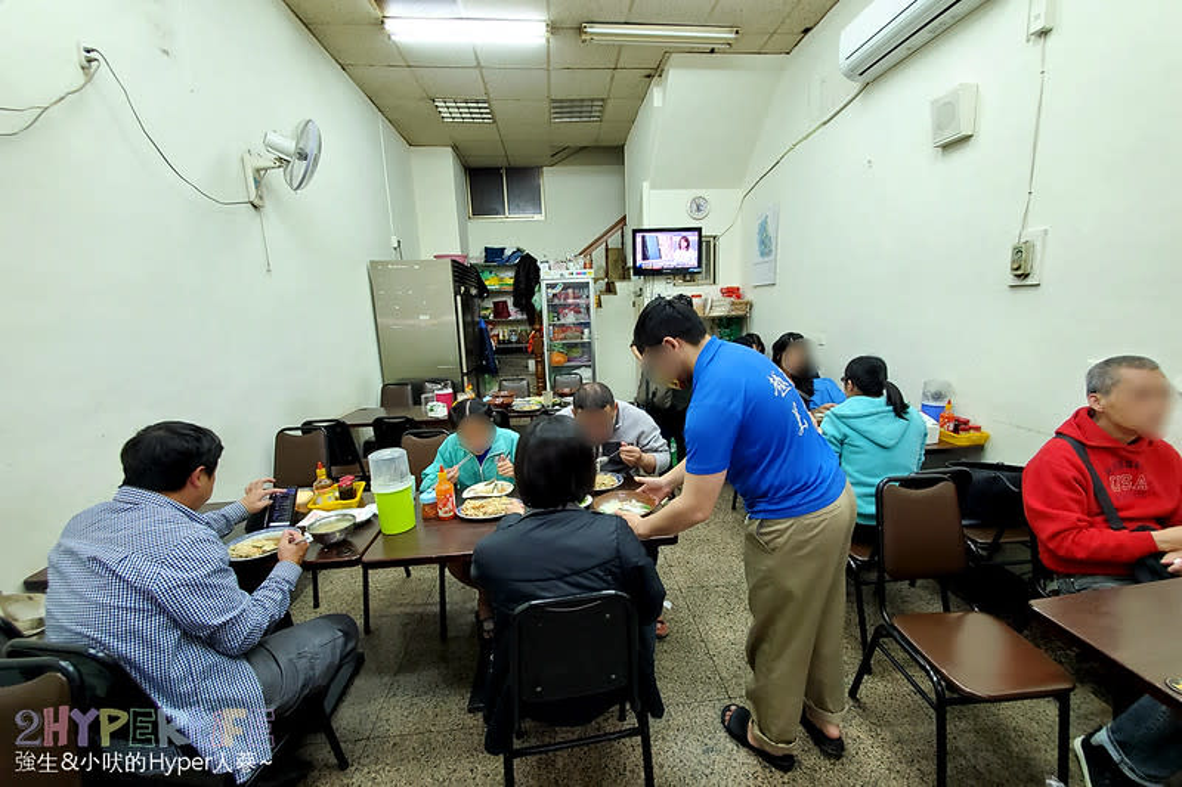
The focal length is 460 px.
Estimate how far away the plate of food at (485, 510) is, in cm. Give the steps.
Edge pixels: (457, 511), (510, 508)
True size ≈ 21.1 cm
Size in pixels = sqrt((510 - 457)^2 + (511 - 508)^2) = 53 px
Depth = focal length * true size / size in pixels = 460 * 21.1 / 53 = 183.1 cm
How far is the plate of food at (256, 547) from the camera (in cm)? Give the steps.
Edge pixels: (227, 553), (281, 538)
True size ≈ 20.3 cm
Size in pixels = sqrt((281 - 227)^2 + (553 - 538)^2) = 56 px
Depth = focal length * true size / size in pixels = 460 * 20.3 / 56 = 166.8 cm
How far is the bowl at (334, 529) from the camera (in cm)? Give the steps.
Edge pixels: (311, 537), (355, 519)
True size ≈ 17.1 cm
Size in pixels = sqrt((355 - 311)^2 + (537 - 519)^2) = 48 px
Depth = focal length * true size / size in pixels = 460 * 17.1 / 48 = 163.9 cm
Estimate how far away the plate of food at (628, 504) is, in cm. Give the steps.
Edge pixels: (593, 501), (656, 504)
True size ≈ 25.7 cm
Size in pixels = sqrt((656 - 593)^2 + (504 - 501)^2) = 63 px
Depth = focal length * true size / size in pixels = 460 * 25.7 / 63 = 187.7 cm
